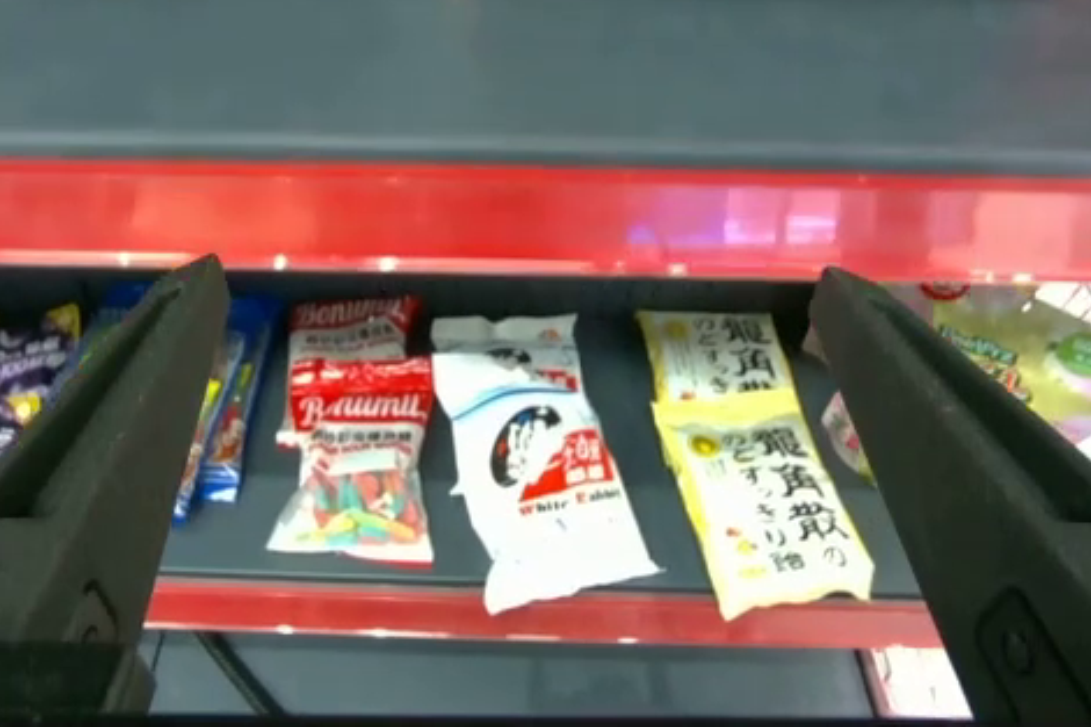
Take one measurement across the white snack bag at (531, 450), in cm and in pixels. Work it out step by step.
True size ≈ 11.1 cm
Edges: (457, 470), (600, 432)
Size in the image = √((600 - 457)² + (470 - 432)²) = 148 px
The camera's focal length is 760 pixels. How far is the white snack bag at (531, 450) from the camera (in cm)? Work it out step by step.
Distance = focal length × true size / size in the image = 760 × 11.1 / 148 = 57.0 cm
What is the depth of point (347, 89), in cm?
28.9
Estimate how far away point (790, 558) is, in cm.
54.0
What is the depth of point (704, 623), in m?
0.543
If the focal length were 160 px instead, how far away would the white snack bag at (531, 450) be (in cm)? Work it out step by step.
Distance = focal length × true size / size in the image = 160 × 11.1 / 148 = 12.0 cm
